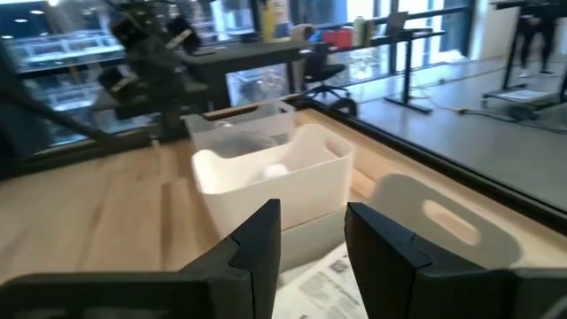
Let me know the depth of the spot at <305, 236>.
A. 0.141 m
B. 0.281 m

B. 0.281 m

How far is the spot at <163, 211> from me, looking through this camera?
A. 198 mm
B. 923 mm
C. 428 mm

C. 428 mm

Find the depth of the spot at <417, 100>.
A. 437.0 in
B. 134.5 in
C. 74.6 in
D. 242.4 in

B. 134.5 in

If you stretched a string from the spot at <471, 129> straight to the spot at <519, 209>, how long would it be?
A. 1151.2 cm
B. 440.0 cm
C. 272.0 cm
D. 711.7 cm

C. 272.0 cm

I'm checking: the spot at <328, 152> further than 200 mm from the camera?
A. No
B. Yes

B. Yes

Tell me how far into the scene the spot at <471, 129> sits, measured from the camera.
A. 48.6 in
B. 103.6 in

B. 103.6 in

